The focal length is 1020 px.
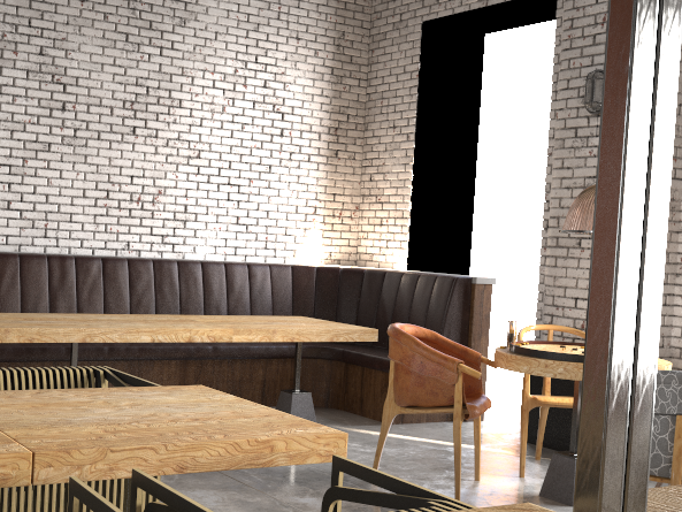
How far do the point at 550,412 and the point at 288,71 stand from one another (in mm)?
3972

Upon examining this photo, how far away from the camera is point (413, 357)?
558 centimetres

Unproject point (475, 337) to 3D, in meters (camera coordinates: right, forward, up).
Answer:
(1.05, 8.11, -0.64)

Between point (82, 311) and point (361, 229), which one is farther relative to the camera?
point (361, 229)

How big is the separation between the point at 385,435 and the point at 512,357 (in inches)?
35.7

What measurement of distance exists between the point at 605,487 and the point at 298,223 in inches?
327

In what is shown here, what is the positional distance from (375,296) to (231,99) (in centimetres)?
215

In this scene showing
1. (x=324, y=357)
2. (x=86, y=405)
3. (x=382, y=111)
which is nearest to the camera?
(x=86, y=405)

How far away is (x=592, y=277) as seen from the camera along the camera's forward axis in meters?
1.19

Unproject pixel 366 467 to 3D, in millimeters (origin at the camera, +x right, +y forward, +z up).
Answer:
(70, 2842, -591)

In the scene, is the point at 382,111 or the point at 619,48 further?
the point at 382,111

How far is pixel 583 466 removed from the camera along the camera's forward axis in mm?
1183

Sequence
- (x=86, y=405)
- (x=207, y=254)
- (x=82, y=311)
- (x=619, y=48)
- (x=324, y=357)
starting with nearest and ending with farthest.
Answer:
(x=619, y=48) → (x=86, y=405) → (x=82, y=311) → (x=324, y=357) → (x=207, y=254)

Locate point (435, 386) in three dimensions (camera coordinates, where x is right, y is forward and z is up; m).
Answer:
(0.51, 5.57, -0.71)

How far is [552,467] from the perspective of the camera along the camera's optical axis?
573 cm

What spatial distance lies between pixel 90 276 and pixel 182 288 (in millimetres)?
791

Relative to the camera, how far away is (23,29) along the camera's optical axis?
7890 millimetres

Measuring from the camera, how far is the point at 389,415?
5.88 meters

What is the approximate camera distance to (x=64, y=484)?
3.89m

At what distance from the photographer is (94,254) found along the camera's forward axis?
8.19 metres

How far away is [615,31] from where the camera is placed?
1.18 m

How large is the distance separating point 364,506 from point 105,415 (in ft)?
7.78

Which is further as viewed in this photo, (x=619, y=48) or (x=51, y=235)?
(x=51, y=235)
